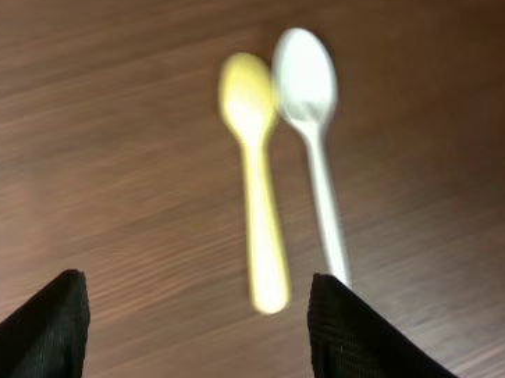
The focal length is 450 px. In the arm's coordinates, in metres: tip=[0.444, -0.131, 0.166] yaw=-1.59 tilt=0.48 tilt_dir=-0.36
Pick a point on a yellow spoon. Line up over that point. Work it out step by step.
Yellow spoon: at (253, 179)
Where the gripper would land: (147, 192)
Offset right in the picture ≈ 0.065 m
Offset up in the picture ≈ 0.006 m
Picture right, in the arm's axes = (cos(yaw), sin(yaw)) = (cos(-1.59), sin(-1.59)) = (-0.019, -1.000)
Picture up, in the arm's axes = (-sin(yaw), cos(yaw)) = (1.000, -0.019)
Move = offset right × picture right + offset up × picture up = 0.065 × (-0.019, -1.000) + 0.006 × (1.000, -0.019) = (0.005, -0.065) m
Target = tip + move = (0.444, -0.131) + (0.005, -0.065) = (0.449, -0.196) m
Length of the move = √(0.005² + (-0.065)²) = 0.065 m
Lined up to begin with (within 0.02 m)? 0.065 ≥ 0.02, so no
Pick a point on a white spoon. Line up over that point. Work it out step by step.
White spoon: at (309, 117)
Where the gripper would land: (147, 192)
Offset right in the picture ≈ 0.098 m
Offset up in the picture ≈ 0.045 m
Picture right, in the arm's axes = (cos(yaw), sin(yaw)) = (cos(-1.59), sin(-1.59)) = (-0.019, -1.000)
Picture up, in the arm's axes = (-sin(yaw), cos(yaw)) = (1.000, -0.019)
Move = offset right × picture right + offset up × picture up = 0.098 × (-0.019, -1.000) + 0.045 × (1.000, -0.019) = (0.043, -0.099) m
Target = tip + move = (0.444, -0.131) + (0.043, -0.099) = (0.487, -0.230) m
Length of the move = √(0.043² + (-0.099)²) = 0.108 m
Lined up to begin with (within 0.02 m)? 0.108 ≥ 0.02, so no
